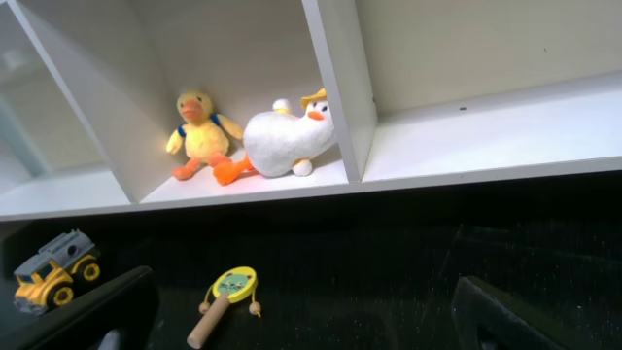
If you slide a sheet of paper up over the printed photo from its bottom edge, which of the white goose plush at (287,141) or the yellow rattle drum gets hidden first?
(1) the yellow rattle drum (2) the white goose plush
(1) the yellow rattle drum
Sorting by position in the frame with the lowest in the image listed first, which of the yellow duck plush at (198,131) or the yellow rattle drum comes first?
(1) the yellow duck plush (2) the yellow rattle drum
(2) the yellow rattle drum
